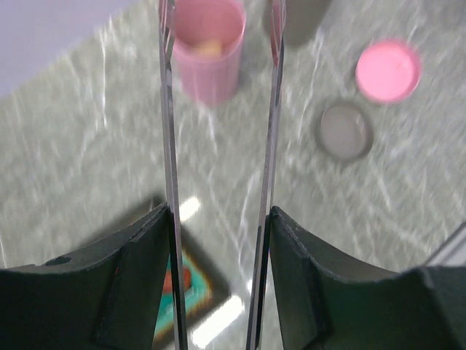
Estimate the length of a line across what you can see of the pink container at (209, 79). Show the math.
Physical size: about 8.8 cm
Opposite edges: (173, 50), (240, 53)
Size in pixels = sqrt((240 - 173)^2 + (53 - 50)^2) = 67 px
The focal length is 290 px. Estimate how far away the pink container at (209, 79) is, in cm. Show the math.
Depth = focal length * physical size / size in pixels = 290 * 8.8 / 67 = 38.1 cm
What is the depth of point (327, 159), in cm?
50.9
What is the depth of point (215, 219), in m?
0.485
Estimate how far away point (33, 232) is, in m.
0.466
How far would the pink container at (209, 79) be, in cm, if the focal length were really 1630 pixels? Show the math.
Depth = focal length * physical size / size in pixels = 1630 * 8.8 / 67 = 214.1 cm
